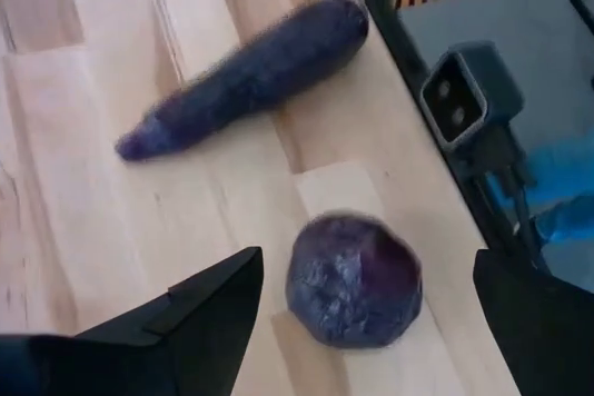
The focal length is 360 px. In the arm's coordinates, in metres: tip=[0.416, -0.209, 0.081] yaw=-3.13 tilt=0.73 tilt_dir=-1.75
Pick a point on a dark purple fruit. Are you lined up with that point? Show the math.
Dark purple fruit: pixel (355, 289)
Spot straight below the gripper: (355, 283)
Gap right in the image ≈ 0.000 m
Gap up in the image ≈ -0.002 m
Image right, in the arm's axes = (cos(yaw), sin(yaw)) = (cos(-3.13), sin(-3.13)) = (-1.000, -0.012)
Image up, in the arm's axes = (-sin(yaw), cos(yaw)) = (0.012, -1.000)
Move = gap right × image right + gap up × image up = 0.000 × (-1.000, -0.012) + (-0.002) × (0.012, -1.000) = (0.000, 0.002) m
Goal = tip + move = (0.416, -0.209) + (0.000, 0.002) = (0.416, -0.207) m
Length of the move = √(0.000² + 0.002²) = 0.002 m
Lined up (within 0.02 m)? 0.002 < 0.02, so yes
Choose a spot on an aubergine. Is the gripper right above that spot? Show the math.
Aubergine: pixel (308, 46)
Spot straight below the gripper: (355, 283)
Gap right in the image ≈ -0.021 m
Gap up in the image ≈ 0.132 m
Image right, in the arm's axes = (cos(yaw), sin(yaw)) = (cos(-3.13), sin(-3.13)) = (-1.000, -0.012)
Image up, in the arm's axes = (-sin(yaw), cos(yaw)) = (0.012, -1.000)
Move = gap right × image right + gap up × image up = -0.021 × (-1.000, -0.012) + 0.132 × (0.012, -1.000) = (0.023, -0.132) m
Goal = tip + move = (0.416, -0.209) + (0.023, -0.132) = (0.439, -0.341) m
Length of the move = √(0.023² + (-0.132)²) = 0.134 m
Lined up (within 0.02 m)? 0.134 ≥ 0.02, so no
